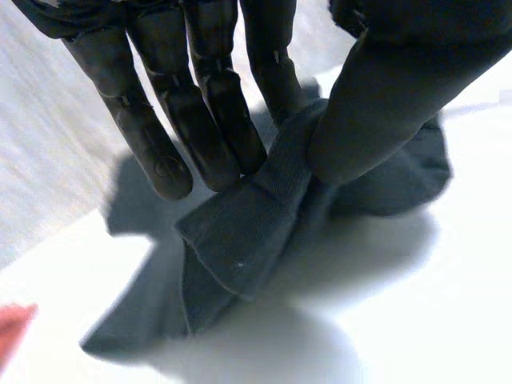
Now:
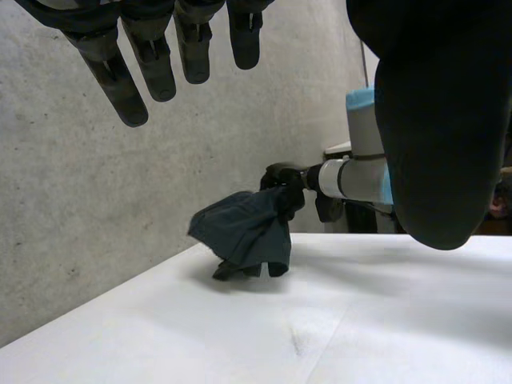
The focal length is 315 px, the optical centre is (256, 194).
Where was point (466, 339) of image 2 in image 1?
out of view
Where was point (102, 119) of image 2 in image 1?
out of view
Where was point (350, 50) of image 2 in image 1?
out of view
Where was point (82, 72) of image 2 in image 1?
out of view
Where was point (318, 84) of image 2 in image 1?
out of view
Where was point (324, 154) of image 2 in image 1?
out of view
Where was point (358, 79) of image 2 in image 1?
out of view
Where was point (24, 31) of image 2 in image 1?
out of view
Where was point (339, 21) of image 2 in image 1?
out of view
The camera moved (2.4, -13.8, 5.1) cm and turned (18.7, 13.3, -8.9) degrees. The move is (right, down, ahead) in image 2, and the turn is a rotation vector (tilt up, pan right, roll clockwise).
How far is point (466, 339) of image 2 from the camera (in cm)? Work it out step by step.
Match in image 1: out of view, so can't triangulate
Depth by eye ~ 35.1 cm
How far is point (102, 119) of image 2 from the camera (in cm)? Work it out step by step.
Match in image 1: out of view, so can't triangulate
Depth by eye ~ 73.6 cm
